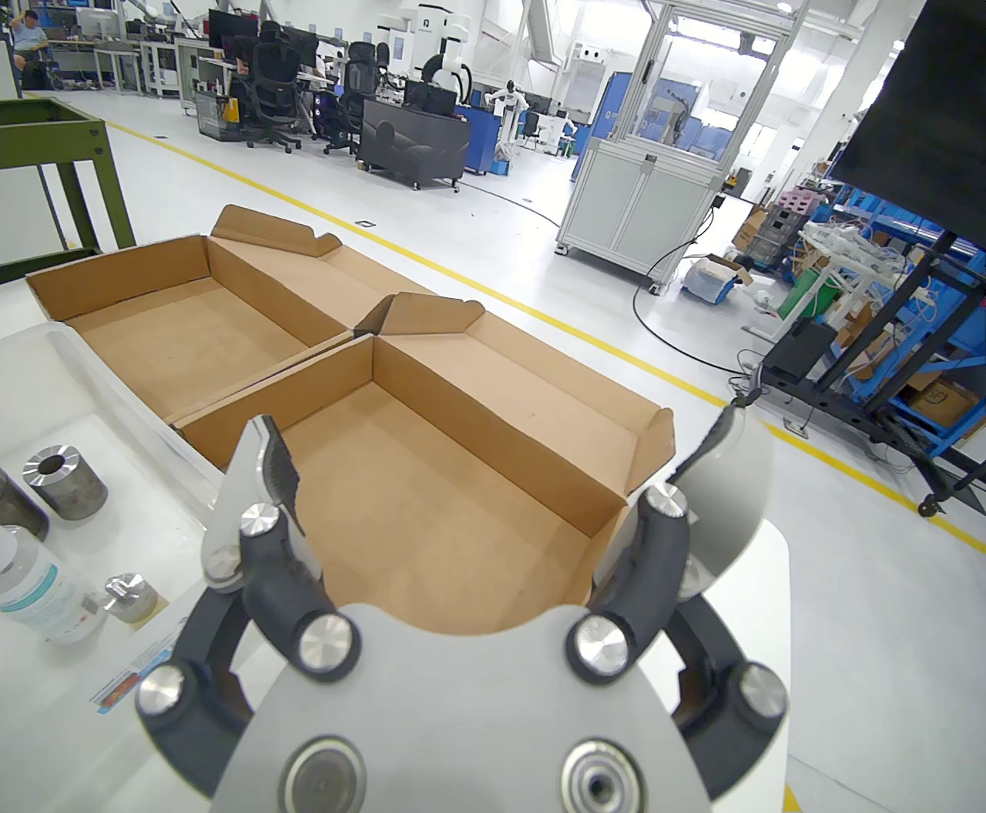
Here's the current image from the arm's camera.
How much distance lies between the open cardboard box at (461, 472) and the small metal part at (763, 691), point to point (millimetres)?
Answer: Best guess: 345 mm.
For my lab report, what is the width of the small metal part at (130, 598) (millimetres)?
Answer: It measures about 36 mm.
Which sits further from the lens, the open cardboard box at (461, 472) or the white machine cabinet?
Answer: Looks like the white machine cabinet.
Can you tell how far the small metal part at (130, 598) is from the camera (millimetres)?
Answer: About 220 mm from the camera.
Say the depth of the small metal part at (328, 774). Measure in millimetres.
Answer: Close to 44 mm.
